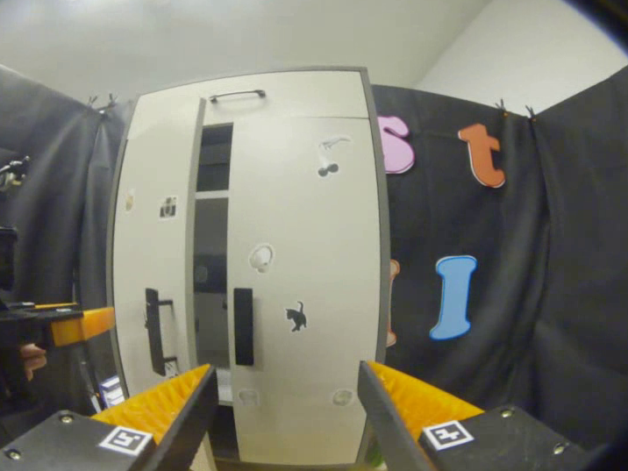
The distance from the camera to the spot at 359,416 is 0.442 meters.
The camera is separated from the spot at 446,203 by 0.900 meters.
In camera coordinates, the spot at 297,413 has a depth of 0.437 meters.
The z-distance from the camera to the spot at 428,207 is 0.898 meters.
